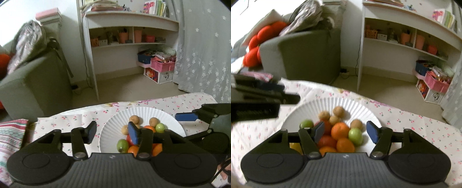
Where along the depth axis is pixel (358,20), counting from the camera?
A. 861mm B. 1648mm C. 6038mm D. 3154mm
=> A. 861mm
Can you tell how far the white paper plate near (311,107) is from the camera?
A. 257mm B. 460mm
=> A. 257mm
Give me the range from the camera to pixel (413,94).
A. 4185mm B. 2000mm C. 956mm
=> C. 956mm
